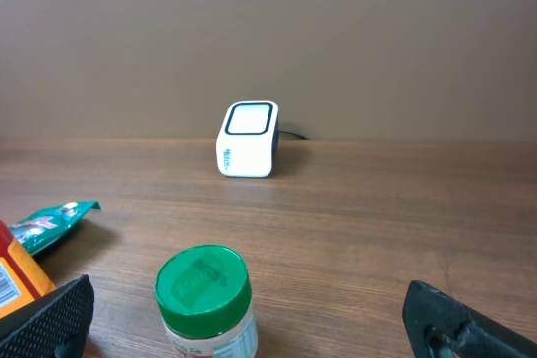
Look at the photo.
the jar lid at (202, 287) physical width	2.4 in
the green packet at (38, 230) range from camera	14.5 in
